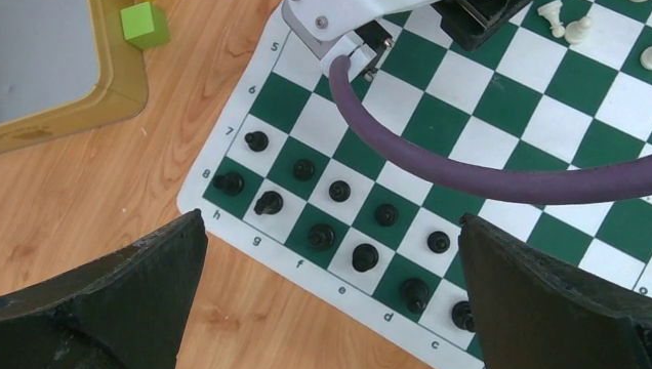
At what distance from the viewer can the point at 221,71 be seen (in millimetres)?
349

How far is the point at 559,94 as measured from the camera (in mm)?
303

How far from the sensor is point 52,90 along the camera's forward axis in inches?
14.59

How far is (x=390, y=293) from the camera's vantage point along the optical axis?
0.317m

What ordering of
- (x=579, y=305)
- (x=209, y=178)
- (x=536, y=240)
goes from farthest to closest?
(x=209, y=178)
(x=536, y=240)
(x=579, y=305)

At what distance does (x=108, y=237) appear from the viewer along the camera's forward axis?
0.359m

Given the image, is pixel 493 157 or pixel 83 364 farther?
pixel 493 157

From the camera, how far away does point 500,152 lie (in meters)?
0.308

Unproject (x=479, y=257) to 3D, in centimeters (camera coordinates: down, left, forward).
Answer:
(2.1, -4.5, 12.9)

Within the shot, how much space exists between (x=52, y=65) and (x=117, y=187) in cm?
12.1

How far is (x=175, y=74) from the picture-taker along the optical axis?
356 millimetres

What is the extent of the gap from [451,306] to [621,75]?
0.199m

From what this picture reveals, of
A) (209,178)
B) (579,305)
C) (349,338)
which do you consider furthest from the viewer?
(209,178)

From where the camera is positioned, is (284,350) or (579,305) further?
(284,350)

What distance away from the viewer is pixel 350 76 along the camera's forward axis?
205 mm

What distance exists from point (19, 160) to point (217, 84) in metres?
0.185

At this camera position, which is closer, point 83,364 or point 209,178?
point 83,364

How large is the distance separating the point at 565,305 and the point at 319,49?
0.163 meters

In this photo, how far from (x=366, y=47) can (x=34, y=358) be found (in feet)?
0.564

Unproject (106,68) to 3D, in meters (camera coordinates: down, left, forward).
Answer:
(-0.082, 0.154, 0.310)

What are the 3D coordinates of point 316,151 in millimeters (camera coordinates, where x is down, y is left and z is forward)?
(-25, 7, 332)

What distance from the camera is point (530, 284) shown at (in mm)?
96

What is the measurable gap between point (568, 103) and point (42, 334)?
0.325m
